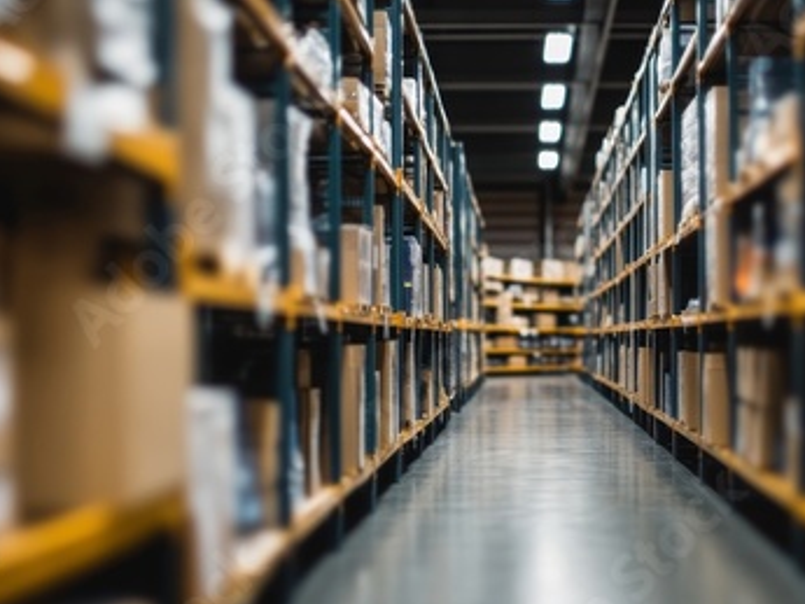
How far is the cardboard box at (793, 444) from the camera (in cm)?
300.2
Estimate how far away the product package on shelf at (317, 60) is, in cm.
347.1
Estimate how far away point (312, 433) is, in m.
3.203
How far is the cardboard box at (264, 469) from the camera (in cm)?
263.3
